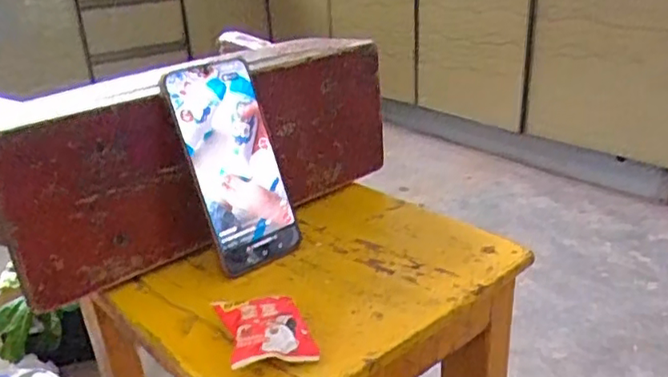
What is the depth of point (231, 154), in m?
0.477
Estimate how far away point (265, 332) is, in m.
0.381
